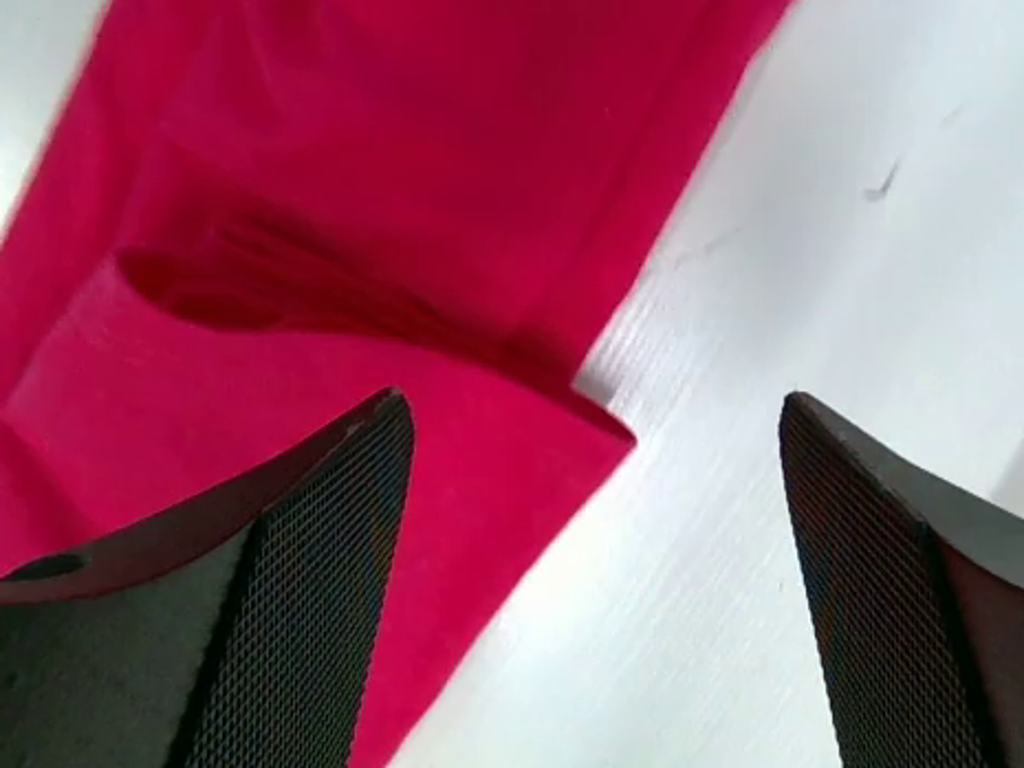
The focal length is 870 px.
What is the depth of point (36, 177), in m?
0.240
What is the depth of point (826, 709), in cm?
32.2
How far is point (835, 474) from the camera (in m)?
0.115
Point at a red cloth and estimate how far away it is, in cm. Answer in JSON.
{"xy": [430, 36], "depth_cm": 23.5}
